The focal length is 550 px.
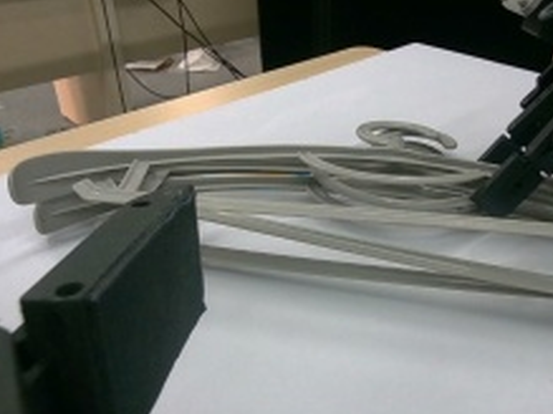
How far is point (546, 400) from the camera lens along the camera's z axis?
22.8 centimetres

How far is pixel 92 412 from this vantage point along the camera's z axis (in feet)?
0.24

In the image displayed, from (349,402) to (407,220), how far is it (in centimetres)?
11.9

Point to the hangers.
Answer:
(332, 215)

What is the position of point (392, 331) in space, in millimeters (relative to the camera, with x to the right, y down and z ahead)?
(59, 62, 272)

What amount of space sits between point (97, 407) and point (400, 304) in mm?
232

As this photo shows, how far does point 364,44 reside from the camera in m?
1.49

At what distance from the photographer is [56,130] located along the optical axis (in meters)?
2.12

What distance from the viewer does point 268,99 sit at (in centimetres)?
55.0

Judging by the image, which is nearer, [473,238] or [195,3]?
[473,238]

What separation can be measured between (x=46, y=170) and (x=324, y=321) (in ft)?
0.64

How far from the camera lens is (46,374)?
73 millimetres

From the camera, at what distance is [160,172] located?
0.37 m

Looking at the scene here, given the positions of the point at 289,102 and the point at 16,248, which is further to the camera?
the point at 289,102

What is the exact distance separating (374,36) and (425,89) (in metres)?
0.97

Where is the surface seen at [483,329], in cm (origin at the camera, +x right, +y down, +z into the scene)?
(10.4, 6.2, 26.7)

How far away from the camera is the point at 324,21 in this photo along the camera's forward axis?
58.92 inches

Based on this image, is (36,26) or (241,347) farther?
(36,26)
